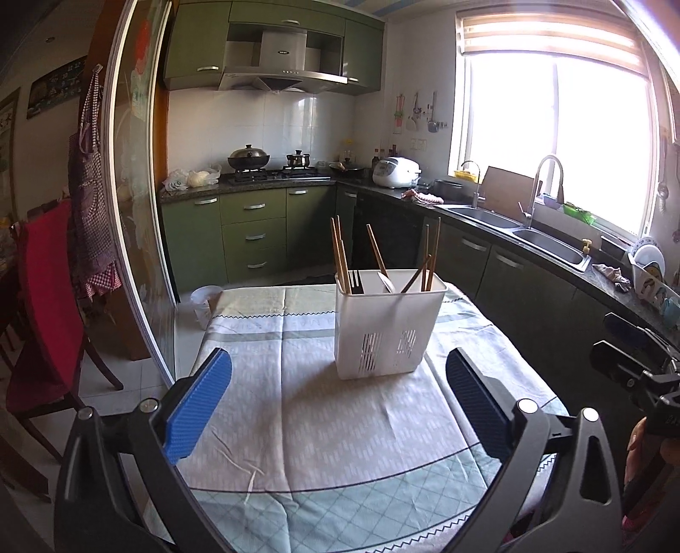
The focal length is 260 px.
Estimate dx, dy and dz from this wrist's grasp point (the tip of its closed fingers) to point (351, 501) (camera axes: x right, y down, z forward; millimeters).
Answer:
(15, 212, 81)

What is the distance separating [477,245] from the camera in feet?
3.226

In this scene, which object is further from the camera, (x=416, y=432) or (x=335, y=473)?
(x=416, y=432)

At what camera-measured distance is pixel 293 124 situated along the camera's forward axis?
79.20 inches

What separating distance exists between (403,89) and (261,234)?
1.663 m

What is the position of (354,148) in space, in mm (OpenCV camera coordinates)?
(160, -1251, 2285)

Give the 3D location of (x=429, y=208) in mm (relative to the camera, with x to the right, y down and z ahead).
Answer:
(441, -341, 1184)

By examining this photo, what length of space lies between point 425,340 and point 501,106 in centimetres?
177.3

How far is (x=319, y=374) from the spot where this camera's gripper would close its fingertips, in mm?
283

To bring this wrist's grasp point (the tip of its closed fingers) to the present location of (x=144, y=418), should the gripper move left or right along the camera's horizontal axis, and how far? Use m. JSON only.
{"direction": "left", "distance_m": 0.060}

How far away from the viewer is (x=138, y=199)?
91.3cm

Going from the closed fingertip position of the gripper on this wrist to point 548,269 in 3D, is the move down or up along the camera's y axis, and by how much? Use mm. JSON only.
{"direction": "up", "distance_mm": 67}

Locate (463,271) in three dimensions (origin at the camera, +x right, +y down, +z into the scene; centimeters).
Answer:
(56.7, -3.5, 108.4)

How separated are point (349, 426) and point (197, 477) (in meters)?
0.210

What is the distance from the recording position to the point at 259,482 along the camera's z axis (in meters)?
0.223

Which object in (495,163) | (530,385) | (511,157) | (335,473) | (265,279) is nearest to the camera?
(335,473)

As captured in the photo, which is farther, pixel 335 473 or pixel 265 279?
pixel 265 279

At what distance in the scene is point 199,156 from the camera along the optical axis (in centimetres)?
174.4

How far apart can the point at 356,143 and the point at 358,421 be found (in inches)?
96.68

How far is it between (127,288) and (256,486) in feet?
2.600

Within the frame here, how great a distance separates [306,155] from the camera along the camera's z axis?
1.955 m

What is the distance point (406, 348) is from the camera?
0.363 metres

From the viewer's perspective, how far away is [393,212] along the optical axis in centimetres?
141.9

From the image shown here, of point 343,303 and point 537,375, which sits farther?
point 537,375

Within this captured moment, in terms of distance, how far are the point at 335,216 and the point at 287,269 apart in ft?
1.820

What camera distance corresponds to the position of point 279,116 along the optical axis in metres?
1.917

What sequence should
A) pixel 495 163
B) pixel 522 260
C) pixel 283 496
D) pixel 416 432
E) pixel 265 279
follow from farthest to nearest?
pixel 265 279 > pixel 495 163 > pixel 522 260 > pixel 416 432 > pixel 283 496
